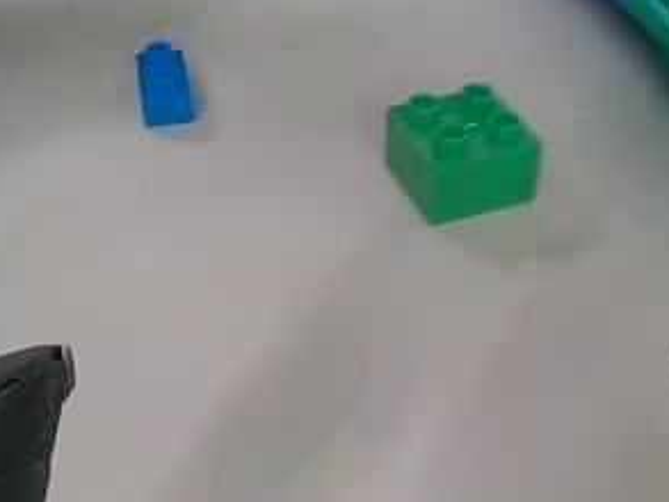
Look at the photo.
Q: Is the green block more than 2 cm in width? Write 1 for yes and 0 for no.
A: 1
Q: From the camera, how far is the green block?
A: 23.5 cm
